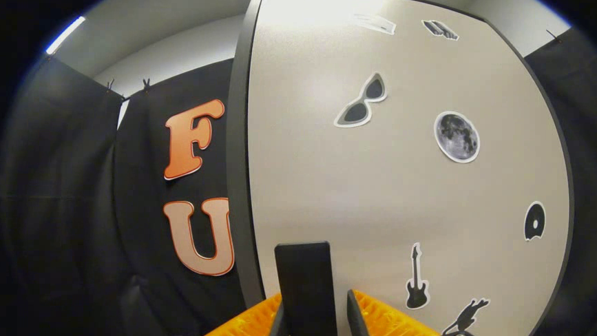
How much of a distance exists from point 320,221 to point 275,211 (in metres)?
0.032

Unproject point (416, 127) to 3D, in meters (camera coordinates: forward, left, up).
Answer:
(0.148, -0.084, 0.037)

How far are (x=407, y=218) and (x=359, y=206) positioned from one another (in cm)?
3.5

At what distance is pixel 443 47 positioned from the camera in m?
0.161

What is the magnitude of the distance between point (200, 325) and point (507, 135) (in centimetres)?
104.4

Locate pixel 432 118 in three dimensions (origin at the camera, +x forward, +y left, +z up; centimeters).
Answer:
(14.8, -10.0, 4.7)

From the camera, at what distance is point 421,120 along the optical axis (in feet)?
0.486

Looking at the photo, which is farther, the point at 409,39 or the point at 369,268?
the point at 409,39

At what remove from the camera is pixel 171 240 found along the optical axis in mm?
680

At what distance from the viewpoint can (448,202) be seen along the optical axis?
5.25 inches

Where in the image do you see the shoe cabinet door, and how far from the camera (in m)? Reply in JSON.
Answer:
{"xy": [397, 203], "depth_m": 0.139}

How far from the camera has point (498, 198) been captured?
0.417ft

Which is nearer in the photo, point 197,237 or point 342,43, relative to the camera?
point 342,43

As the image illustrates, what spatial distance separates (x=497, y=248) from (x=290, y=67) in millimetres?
245

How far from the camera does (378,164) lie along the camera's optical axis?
14.7 cm

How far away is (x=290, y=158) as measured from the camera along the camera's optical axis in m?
0.157

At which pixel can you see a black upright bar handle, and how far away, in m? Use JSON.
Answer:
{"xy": [306, 273], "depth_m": 0.113}

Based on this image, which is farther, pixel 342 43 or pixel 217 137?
pixel 217 137

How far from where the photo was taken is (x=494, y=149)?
0.448 ft
